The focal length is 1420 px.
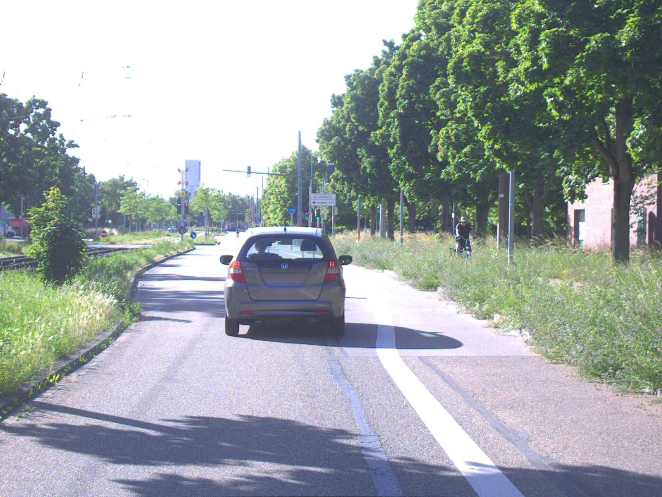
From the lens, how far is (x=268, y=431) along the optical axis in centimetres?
1046

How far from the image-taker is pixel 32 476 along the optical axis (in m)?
8.59

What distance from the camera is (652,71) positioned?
2342cm

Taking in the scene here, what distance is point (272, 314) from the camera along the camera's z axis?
18.5 m

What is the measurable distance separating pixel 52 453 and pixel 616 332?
717cm

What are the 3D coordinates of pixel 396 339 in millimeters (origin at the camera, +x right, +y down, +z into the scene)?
(875, 1210, 18914)

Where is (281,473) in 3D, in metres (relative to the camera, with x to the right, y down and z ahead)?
(-0.30, 1.36, 8.64)

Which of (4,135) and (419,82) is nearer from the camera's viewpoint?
(419,82)

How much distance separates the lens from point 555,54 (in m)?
24.7

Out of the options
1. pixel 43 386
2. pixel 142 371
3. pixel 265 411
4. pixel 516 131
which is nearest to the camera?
pixel 265 411

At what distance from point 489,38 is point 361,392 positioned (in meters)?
23.4

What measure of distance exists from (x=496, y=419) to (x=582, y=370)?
3.52 meters

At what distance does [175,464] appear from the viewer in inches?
355

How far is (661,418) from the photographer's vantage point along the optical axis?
11272 mm

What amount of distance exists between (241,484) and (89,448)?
1.76 meters

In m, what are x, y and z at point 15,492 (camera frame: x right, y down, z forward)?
(-1.76, 1.35, 7.90)

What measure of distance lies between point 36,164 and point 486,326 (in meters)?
58.6

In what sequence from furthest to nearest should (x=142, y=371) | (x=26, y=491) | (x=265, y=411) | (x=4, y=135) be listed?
(x=4, y=135) > (x=142, y=371) > (x=265, y=411) > (x=26, y=491)

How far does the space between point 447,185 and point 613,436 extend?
5212cm

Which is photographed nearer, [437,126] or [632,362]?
[632,362]

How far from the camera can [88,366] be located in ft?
49.3

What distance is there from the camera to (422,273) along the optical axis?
123 feet

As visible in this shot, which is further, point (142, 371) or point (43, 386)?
point (142, 371)
